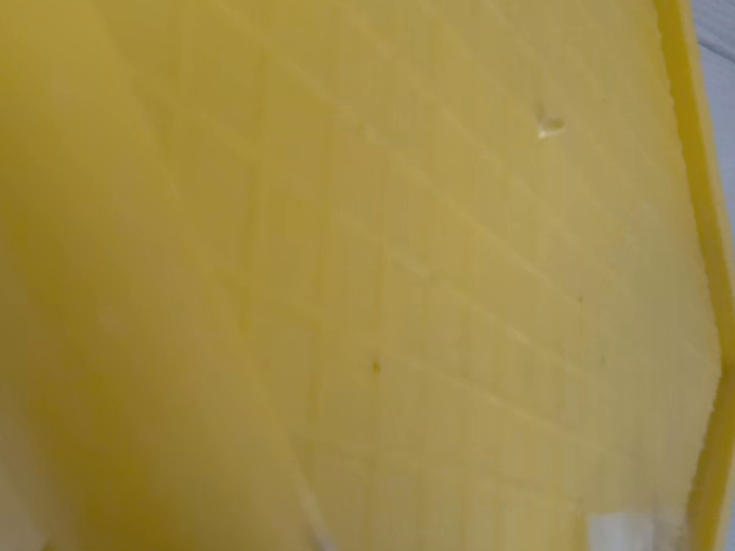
What's the z-distance of point (x=392, y=300) from the camera?

approximately 7.4 centimeters

What's the distance to point (x=633, y=90) from the camera position?

approximately 14.9 centimeters

Give the depth of point (x=330, y=421) relative to the camera.

approximately 6.3 centimeters

How far does the camera sit from point (x=543, y=35)?

approximately 11.6 centimeters

Is point (x=446, y=404) more than 10 centimeters from where the picture was taken? Yes or no?

no

What's the depth to point (x=327, y=182)?

approximately 6.7 centimeters

depth from camera for point (x=412, y=391)

approximately 7.5 centimeters

